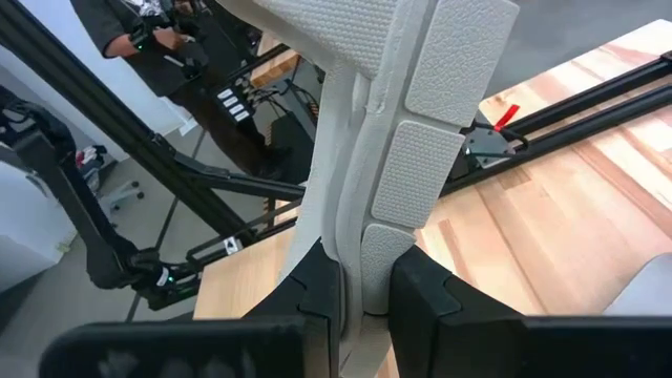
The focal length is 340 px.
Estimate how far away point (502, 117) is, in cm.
56.3
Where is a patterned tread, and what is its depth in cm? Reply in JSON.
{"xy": [421, 180], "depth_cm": 8.1}
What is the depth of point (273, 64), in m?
1.456
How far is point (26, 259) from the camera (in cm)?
329.1
